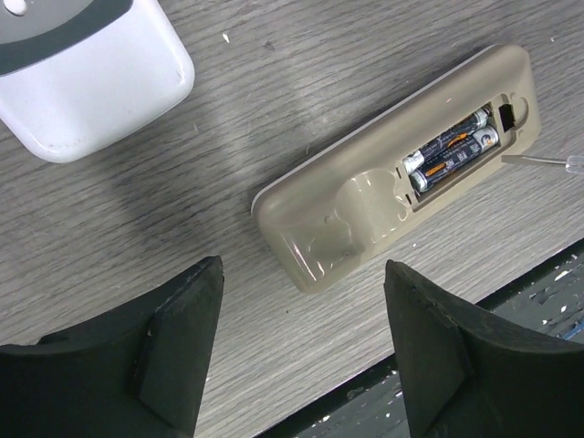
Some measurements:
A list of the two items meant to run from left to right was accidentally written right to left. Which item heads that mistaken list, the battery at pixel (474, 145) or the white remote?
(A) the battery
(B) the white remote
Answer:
(A) the battery
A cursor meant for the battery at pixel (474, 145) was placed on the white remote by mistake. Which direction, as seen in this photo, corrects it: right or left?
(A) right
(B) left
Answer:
(A) right
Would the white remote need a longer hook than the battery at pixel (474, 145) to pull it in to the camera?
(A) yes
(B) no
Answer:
(B) no
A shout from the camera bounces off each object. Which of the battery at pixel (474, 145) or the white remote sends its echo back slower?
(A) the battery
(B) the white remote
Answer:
(A) the battery
